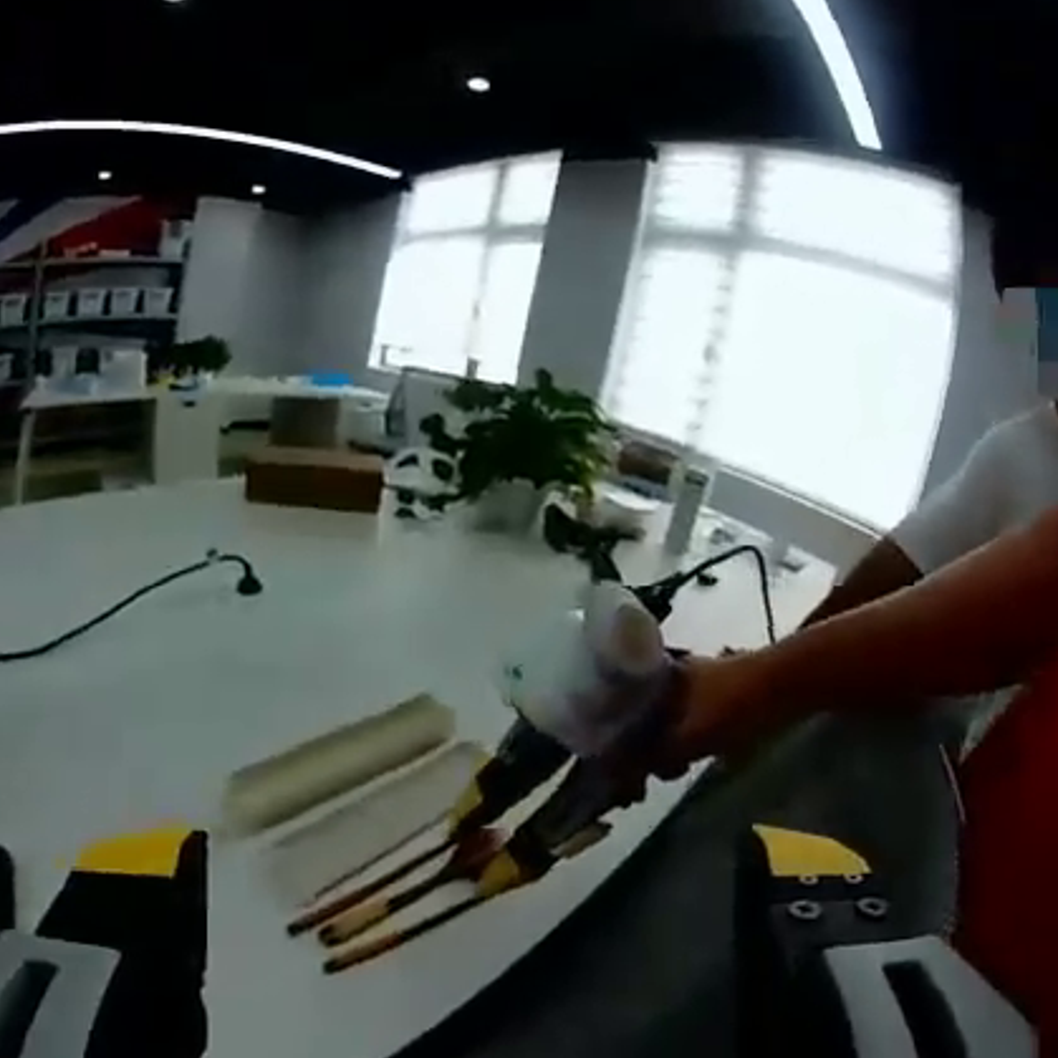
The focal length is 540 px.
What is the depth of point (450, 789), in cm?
46.3
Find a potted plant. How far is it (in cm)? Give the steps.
Location: (529, 445)
Edges: (512, 387), (526, 528)
Apparent span = √((526 − 512)² + (528 − 387)²) = 142 px
Real span ≈ 32.2 cm
Depth = focal length × real span ÷ apparent span = 540 × 32.2 ÷ 142 = 122.5 cm
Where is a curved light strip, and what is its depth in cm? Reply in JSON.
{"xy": [367, 167], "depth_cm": 353.0}
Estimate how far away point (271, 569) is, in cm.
78.7
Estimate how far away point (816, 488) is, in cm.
220.7
